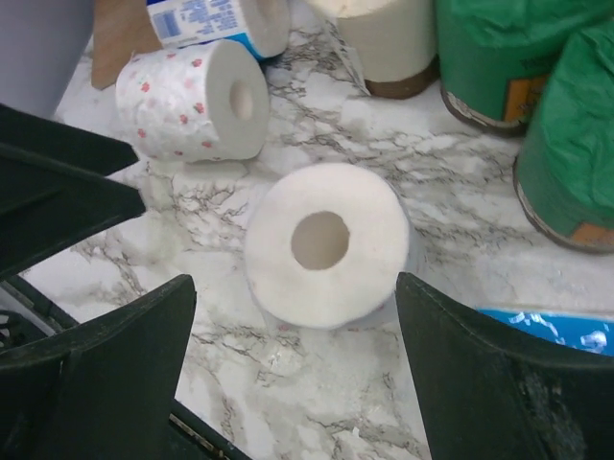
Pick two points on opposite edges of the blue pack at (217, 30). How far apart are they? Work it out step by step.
Real size ~ 14.2 cm
Opposite edges: (154, 30), (288, 30)
Size in the image = 288 - 154 = 134 px
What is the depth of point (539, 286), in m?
0.284
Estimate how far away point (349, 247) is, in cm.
22.9
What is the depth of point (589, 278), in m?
0.272
